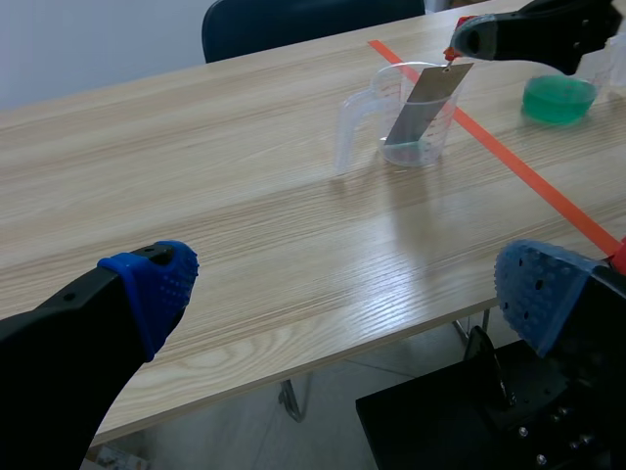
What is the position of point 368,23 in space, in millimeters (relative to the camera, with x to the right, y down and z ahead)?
(103, -431, 753)

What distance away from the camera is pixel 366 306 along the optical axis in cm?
31.6

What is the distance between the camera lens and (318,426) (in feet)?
3.104

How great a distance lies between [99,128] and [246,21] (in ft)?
1.095

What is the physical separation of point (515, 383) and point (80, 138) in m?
0.669

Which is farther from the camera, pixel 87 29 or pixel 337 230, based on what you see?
pixel 87 29

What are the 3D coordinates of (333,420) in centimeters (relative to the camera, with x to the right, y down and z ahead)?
(4.2, 44.2, 95.1)

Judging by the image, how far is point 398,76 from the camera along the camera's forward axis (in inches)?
16.64

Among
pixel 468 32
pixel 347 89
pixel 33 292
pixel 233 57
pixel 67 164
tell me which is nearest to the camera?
pixel 468 32

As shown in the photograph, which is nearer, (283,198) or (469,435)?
(283,198)

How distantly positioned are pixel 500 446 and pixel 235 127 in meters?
0.508

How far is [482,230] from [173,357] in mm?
293

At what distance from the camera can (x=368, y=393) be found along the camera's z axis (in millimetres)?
988

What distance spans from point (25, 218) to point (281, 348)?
1.138 feet

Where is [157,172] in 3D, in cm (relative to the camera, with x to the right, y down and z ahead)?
(-19.3, -8.5, 46.7)

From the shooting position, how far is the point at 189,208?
0.419 meters

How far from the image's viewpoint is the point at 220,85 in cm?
61.1

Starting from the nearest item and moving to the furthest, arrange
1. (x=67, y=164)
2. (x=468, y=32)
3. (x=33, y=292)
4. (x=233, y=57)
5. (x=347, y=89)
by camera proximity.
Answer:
(x=468, y=32) < (x=33, y=292) < (x=67, y=164) < (x=347, y=89) < (x=233, y=57)

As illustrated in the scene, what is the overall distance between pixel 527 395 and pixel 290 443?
2.094 feet

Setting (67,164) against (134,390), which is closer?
(134,390)

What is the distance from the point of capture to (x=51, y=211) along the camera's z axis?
437 millimetres

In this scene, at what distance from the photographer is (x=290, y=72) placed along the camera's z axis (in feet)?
2.031

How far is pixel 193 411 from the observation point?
0.924 feet
